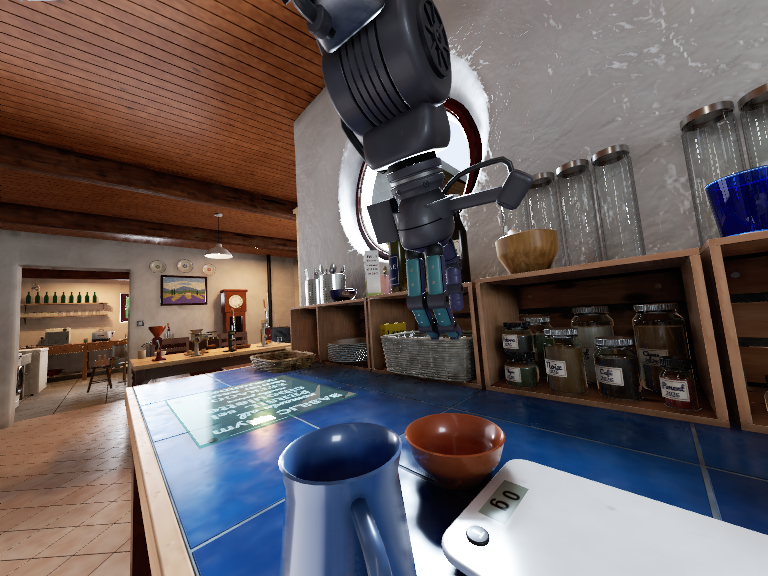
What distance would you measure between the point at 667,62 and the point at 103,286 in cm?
1040.0

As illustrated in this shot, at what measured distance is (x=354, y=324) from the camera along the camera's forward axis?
1341mm

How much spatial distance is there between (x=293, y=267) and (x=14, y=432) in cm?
439.5

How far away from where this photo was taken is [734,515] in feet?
0.80

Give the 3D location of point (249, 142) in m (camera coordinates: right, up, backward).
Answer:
(-1.055, 1.142, -2.131)

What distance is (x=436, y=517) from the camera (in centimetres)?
26.6

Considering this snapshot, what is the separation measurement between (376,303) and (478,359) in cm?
42.3

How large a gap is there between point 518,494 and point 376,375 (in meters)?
0.65

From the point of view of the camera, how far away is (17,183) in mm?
2479

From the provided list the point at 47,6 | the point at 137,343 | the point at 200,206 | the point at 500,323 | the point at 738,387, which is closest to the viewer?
the point at 738,387

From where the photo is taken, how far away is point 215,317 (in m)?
5.07

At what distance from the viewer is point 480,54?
3.119 ft

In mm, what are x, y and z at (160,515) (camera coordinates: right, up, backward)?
(-242, -247, -295)

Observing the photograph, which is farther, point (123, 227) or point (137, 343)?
point (137, 343)

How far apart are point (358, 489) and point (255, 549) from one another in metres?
0.19

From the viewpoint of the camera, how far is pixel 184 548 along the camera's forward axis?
249mm

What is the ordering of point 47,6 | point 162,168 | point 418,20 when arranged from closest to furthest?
point 418,20
point 47,6
point 162,168

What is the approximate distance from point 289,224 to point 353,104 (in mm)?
4203

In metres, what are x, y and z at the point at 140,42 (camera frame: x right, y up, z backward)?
(-1.194, 1.204, -1.332)

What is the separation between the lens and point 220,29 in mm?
1285

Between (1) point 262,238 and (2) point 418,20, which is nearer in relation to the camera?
(2) point 418,20

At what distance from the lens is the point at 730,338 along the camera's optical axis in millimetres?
397
